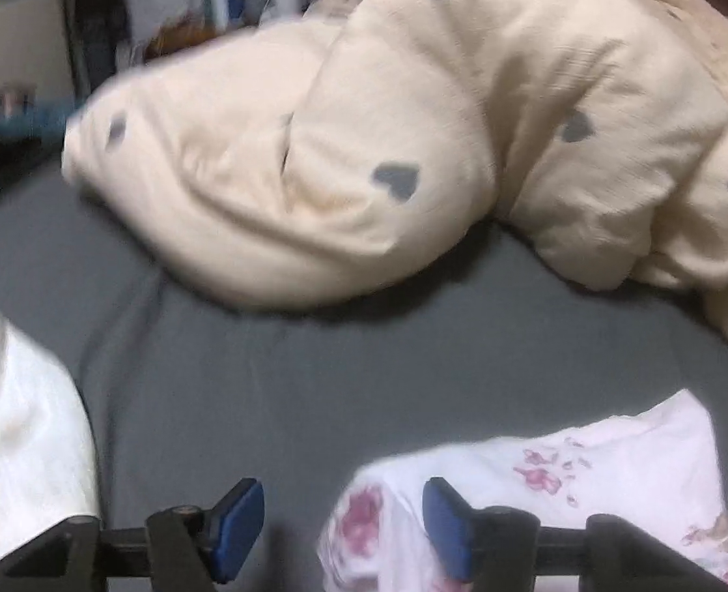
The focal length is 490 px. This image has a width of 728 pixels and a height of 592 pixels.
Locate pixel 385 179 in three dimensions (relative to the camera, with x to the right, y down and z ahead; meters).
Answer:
(0.012, -0.062, 0.253)

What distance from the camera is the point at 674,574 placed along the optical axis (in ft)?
0.216

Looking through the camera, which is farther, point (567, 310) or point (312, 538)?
point (567, 310)

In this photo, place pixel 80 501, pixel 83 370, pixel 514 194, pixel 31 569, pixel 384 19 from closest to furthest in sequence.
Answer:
1. pixel 31 569
2. pixel 80 501
3. pixel 83 370
4. pixel 384 19
5. pixel 514 194

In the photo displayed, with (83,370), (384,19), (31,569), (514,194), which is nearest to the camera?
(31,569)

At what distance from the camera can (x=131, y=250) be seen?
0.326 metres

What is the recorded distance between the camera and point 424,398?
0.766ft

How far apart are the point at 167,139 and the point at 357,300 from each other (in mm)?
156

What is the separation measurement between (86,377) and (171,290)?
81 mm

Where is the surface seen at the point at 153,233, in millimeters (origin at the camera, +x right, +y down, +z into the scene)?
(-125, -41, 272)

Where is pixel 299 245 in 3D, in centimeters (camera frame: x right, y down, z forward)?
(-3.3, -2.7, 25.0)

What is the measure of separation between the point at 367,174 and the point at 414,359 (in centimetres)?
10.1

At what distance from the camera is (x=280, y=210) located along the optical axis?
25.2cm

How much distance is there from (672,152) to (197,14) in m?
1.639

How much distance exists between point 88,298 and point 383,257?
0.195 m

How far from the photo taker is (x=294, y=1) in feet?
4.162

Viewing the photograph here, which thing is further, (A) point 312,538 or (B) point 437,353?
(B) point 437,353

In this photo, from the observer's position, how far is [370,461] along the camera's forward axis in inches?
8.01

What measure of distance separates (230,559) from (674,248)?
1.102 feet

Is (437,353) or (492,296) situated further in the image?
(492,296)

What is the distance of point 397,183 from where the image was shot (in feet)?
0.831

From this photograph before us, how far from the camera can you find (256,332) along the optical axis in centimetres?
26.4

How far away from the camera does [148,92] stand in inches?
11.93
